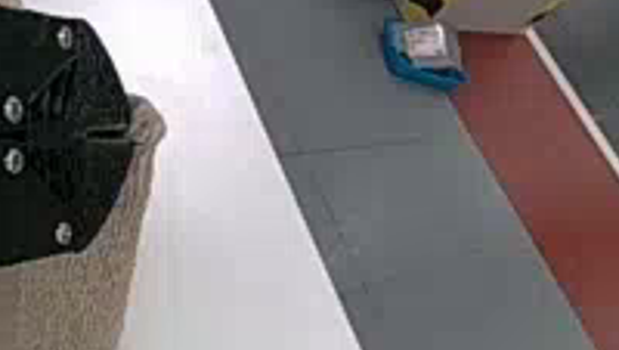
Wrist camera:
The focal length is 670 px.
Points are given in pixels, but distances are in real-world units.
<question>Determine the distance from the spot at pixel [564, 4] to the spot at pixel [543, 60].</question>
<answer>2.5ft</answer>
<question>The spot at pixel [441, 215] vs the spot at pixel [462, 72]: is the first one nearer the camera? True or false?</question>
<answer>True</answer>
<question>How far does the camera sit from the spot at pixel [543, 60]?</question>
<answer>9.9ft</answer>
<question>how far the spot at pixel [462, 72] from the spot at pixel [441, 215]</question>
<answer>1.9ft</answer>
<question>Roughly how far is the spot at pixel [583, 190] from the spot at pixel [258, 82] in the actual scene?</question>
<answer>4.6ft</answer>
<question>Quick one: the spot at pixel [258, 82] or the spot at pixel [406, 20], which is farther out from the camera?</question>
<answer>The spot at pixel [406, 20]</answer>
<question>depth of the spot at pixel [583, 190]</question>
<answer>8.4ft</answer>
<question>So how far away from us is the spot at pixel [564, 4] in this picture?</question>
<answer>11.7ft</answer>
